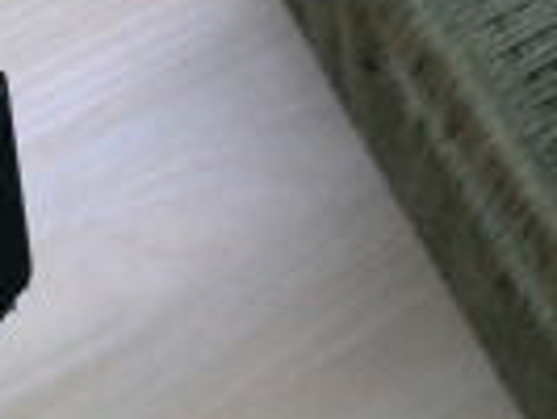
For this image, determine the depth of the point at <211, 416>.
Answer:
25.2 centimetres
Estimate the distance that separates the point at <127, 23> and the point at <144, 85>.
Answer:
2.1 centimetres
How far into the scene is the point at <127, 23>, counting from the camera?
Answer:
27.9 centimetres
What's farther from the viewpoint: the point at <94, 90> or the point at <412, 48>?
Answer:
the point at <94, 90>
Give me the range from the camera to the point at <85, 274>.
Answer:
26.4 centimetres
